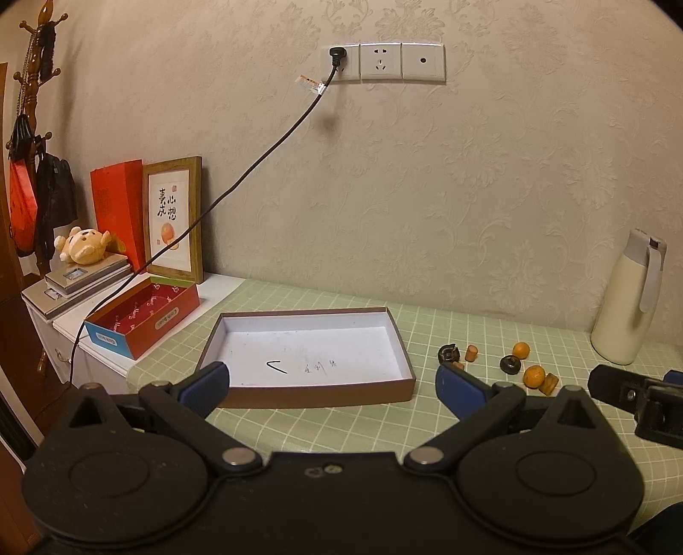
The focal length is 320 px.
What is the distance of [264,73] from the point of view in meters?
0.59

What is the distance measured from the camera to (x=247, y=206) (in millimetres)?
753

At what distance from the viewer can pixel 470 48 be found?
1.447ft

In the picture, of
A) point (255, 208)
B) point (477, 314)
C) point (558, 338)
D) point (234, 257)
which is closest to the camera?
point (558, 338)

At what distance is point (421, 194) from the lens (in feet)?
1.99

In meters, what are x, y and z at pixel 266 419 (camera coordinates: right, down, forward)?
(-0.098, 0.182, 0.408)

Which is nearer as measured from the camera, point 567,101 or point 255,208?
point 567,101

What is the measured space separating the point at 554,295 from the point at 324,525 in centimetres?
72.7

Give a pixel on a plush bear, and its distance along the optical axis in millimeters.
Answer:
(83, 246), 739 millimeters

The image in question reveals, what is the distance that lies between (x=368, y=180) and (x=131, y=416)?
62.9 cm

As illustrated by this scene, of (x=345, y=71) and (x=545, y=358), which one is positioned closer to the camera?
(x=545, y=358)

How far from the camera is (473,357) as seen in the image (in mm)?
507

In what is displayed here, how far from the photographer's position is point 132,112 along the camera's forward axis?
74.9cm

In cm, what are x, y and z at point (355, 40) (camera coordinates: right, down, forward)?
(4.0, -51.0, 50.3)

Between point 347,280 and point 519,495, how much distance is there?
706 mm

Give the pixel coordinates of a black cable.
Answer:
[275, 146]

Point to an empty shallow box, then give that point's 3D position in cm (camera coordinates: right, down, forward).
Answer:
[307, 350], at (-5.0, 10.9, 54.9)

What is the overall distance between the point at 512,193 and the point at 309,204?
0.44 m

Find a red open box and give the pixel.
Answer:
[143, 316]

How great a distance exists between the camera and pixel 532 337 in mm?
562

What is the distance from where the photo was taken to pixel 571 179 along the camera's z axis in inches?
18.72
